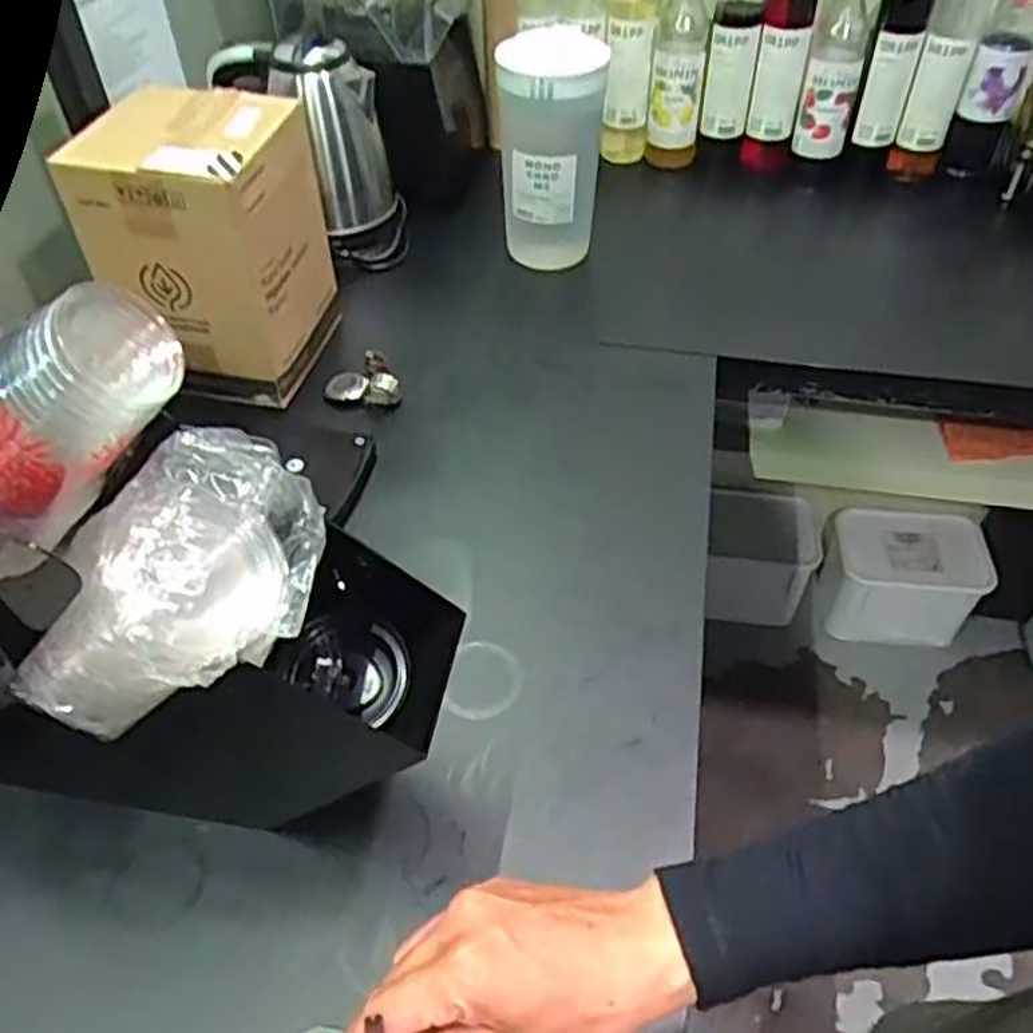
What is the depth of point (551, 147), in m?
0.920
